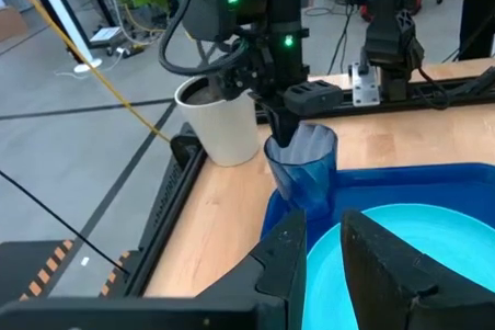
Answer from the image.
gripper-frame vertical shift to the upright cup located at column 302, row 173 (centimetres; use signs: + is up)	-10
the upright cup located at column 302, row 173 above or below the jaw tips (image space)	above
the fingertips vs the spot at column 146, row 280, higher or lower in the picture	higher
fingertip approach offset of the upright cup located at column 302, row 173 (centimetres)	31
